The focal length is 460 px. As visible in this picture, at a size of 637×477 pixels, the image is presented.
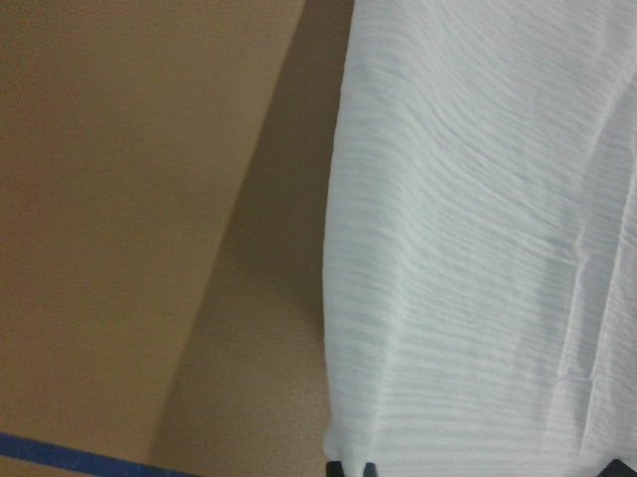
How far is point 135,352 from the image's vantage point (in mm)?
202

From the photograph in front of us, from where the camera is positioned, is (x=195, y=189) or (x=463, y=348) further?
(x=463, y=348)

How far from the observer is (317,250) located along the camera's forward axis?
0.720 ft

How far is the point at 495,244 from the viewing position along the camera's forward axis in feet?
0.783

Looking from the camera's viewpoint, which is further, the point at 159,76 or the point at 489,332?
the point at 489,332

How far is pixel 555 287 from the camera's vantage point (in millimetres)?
252

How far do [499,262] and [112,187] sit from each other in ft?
0.621

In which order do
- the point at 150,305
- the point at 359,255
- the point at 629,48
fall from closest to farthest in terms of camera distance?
1. the point at 359,255
2. the point at 150,305
3. the point at 629,48

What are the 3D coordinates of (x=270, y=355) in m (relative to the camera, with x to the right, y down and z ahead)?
(-0.023, 0.053, 0.217)

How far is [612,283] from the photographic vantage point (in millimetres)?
262

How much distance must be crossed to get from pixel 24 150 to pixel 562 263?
266 mm

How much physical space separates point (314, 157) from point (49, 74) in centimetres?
11.6

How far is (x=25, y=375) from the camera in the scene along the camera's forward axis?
0.191 m

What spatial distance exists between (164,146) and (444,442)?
19.0 cm

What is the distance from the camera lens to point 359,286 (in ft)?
0.583

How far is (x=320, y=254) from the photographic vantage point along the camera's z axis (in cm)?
22.0

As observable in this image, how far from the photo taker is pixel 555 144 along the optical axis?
24.7 centimetres

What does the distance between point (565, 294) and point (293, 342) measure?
15.3 centimetres

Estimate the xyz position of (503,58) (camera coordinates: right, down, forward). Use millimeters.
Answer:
(93, -93, 235)

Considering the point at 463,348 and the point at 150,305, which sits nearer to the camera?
the point at 150,305

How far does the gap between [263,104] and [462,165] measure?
10.1cm

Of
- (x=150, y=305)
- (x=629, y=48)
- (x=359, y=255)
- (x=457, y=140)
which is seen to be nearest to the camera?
(x=359, y=255)

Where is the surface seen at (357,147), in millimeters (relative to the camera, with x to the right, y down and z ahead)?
(16, -40, 196)
